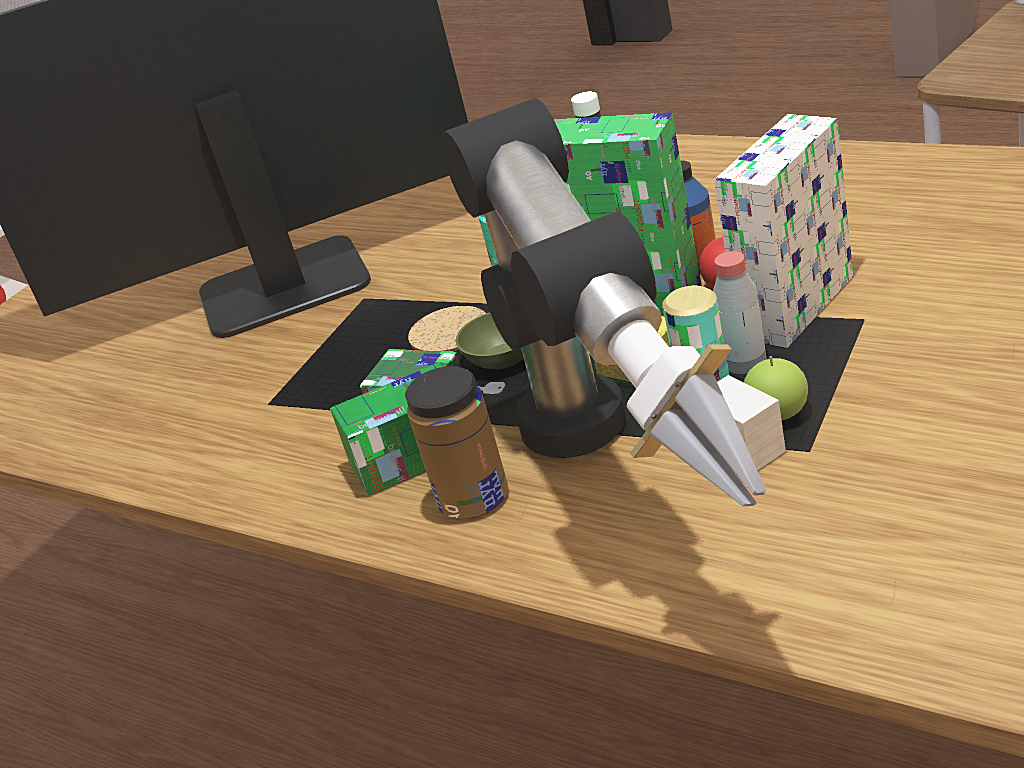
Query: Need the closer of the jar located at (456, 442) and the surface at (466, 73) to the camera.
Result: the jar located at (456, 442)
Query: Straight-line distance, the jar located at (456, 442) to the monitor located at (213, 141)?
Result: 0.63 m
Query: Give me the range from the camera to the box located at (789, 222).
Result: 1.42 m
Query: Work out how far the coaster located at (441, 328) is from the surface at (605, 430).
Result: 0.35 m
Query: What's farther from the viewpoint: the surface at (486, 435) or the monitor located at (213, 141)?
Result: the monitor located at (213, 141)
